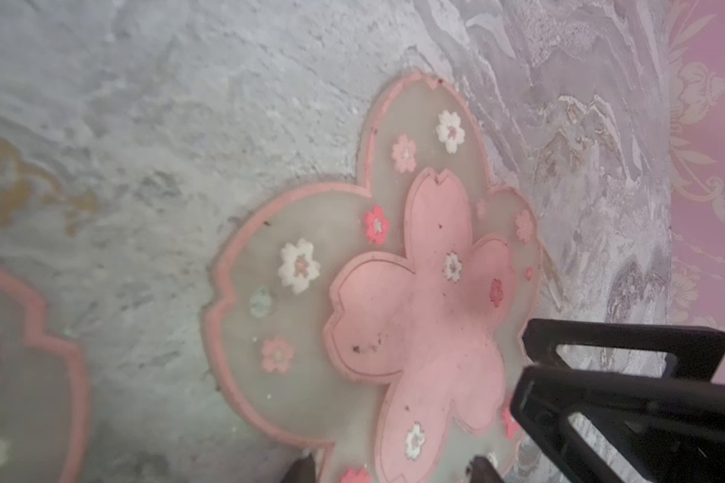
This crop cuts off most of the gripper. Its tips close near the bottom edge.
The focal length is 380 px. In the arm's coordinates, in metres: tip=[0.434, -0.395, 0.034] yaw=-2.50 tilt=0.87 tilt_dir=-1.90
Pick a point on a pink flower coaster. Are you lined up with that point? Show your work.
Pink flower coaster: pixel (377, 284)
Going straight down, the gripper lands at: (349, 455)
Error right in the image ~ 0.010 m
Error up in the image ~ 0.045 m
Image right, in the arm's axes = (cos(yaw), sin(yaw)) = (cos(-2.50), sin(-2.50)) = (-0.801, -0.598)
Image up, in the arm's axes = (-sin(yaw), cos(yaw)) = (0.598, -0.801)
Move = error right * image right + error up * image up = 0.010 * (-0.801, -0.598) + 0.045 * (0.598, -0.801) = (0.019, -0.042) m
New position = tip + move = (0.434, -0.395) + (0.019, -0.042) = (0.453, -0.437) m
Length of the move = sqrt(0.019**2 + (-0.042)**2) = 0.046 m
Lined up (within 0.02 m)? 0.046 >= 0.02, so no
